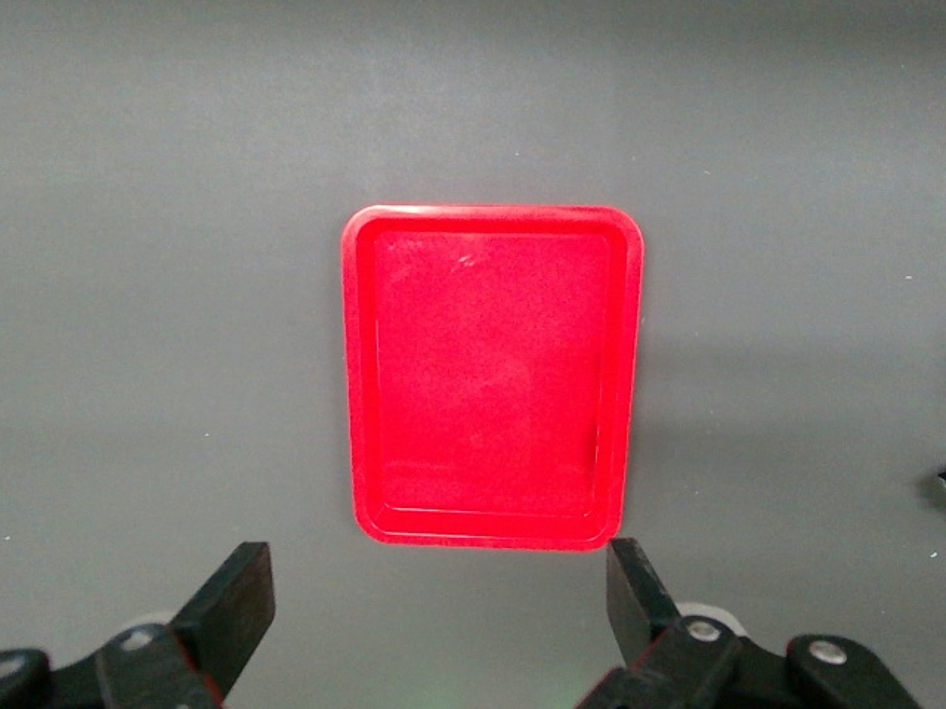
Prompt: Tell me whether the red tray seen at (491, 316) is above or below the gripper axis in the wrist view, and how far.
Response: 70 millimetres up in the tool frame.

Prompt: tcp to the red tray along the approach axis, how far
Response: That'd be 383 millimetres.

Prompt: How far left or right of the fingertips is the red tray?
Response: 23 millimetres to the right, more or less.

